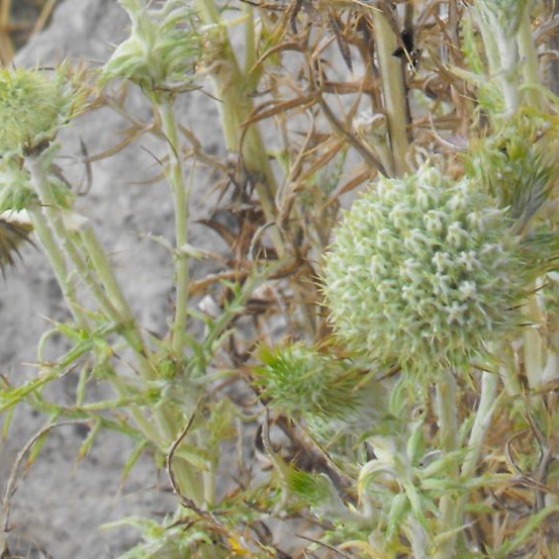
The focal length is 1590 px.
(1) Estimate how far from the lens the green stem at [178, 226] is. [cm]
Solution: 39.2 cm
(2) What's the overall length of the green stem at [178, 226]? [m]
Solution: 0.063 m
